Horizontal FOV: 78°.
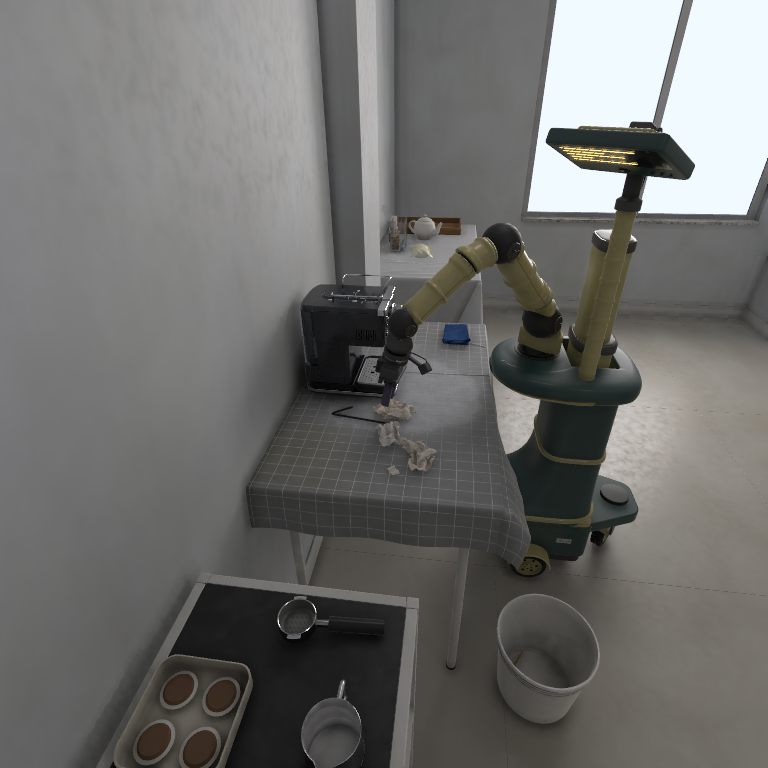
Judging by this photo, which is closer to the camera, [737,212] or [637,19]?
[637,19]

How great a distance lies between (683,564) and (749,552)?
0.291 m

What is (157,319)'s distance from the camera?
29.86 inches

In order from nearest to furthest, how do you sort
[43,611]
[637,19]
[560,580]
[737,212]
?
[43,611]
[560,580]
[637,19]
[737,212]

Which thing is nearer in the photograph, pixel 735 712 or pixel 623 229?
pixel 623 229

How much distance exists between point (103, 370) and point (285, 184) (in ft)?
2.757

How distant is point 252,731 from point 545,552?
131.5cm

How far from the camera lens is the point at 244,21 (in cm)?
99.2

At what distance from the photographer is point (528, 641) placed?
1521 mm

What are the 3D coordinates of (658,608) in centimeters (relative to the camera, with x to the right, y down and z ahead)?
(96.6, 79.0, 165.8)

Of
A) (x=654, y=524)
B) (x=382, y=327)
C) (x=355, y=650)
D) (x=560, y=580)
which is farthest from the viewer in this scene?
(x=654, y=524)

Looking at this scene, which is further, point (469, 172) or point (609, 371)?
point (469, 172)

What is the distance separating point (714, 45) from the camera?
2960mm

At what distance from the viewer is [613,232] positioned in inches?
45.47

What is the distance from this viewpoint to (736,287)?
3.613m

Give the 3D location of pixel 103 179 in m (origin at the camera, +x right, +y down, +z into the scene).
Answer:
(-0.371, -0.271, 0.624)

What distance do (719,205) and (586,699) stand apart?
3.514 metres

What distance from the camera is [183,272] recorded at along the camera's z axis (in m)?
0.824

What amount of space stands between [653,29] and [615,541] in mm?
3143

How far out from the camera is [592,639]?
52.06 inches

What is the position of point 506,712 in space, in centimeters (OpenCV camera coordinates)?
(36.0, 96.6, 138.7)

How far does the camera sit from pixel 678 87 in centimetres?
309.4

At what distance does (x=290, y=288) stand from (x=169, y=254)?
0.612 m
